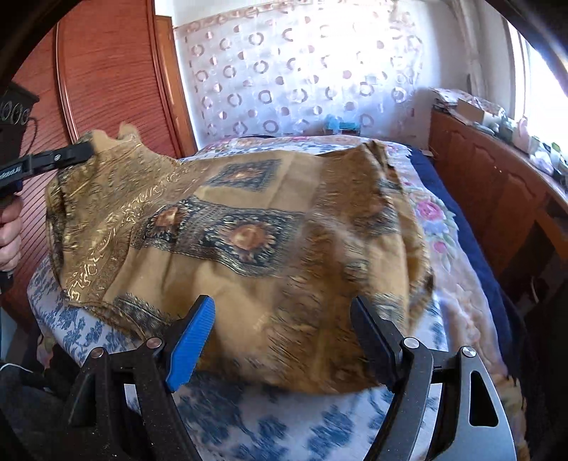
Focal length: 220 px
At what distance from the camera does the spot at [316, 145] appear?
I'd say 116.3cm.
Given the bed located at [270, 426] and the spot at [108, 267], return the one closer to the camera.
The bed located at [270, 426] is nearer the lens.
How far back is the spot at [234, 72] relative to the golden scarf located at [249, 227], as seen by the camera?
Close to 131.0cm.
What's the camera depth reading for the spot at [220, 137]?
Estimated at 203.4cm.
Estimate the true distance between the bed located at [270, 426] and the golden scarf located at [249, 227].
They're about 18.5cm apart.
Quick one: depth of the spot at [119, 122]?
Around 75.2cm.
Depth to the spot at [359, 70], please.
It's 133.9cm away.
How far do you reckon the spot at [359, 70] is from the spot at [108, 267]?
Best guess: 205.4cm.
